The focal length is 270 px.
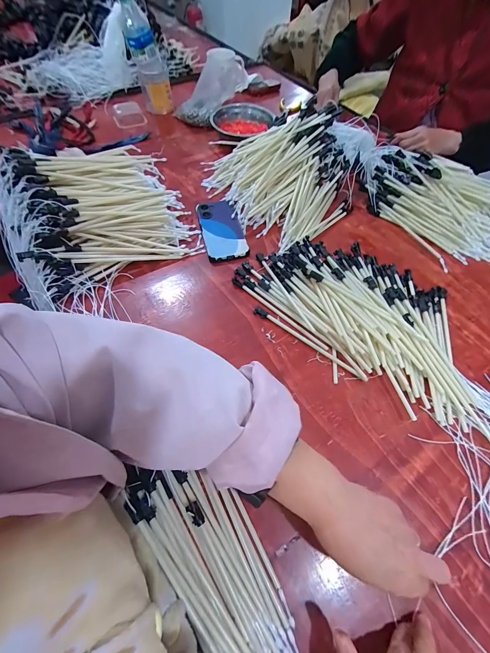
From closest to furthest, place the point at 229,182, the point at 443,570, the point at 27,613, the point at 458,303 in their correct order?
the point at 27,613, the point at 443,570, the point at 458,303, the point at 229,182

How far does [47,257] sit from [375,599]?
0.609 meters

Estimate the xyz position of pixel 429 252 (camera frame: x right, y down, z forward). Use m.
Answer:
(0.363, -0.144, 0.532)

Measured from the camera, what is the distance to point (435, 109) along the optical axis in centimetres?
72.7

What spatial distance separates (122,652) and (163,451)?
114 millimetres

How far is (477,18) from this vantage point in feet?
2.011

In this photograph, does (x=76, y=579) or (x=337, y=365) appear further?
(x=337, y=365)

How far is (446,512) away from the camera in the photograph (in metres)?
0.308

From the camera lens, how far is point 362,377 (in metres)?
0.388

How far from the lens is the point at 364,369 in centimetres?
38.6

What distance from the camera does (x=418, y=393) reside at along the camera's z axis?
0.372 meters

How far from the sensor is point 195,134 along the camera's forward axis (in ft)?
2.515

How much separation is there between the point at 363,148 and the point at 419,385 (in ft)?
1.798

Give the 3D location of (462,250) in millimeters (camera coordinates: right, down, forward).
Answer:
(433, -149, 537)

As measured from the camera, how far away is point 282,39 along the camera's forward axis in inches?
55.09

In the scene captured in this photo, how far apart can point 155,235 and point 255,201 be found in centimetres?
20.5

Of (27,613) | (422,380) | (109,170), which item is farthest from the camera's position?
(109,170)

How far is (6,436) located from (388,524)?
0.304m

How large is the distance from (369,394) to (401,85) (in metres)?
0.890

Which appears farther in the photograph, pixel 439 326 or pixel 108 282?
pixel 108 282

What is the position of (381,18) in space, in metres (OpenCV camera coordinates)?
(0.377, -0.849, 0.771)

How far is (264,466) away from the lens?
22.5 centimetres

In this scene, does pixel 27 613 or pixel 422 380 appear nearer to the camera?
pixel 27 613
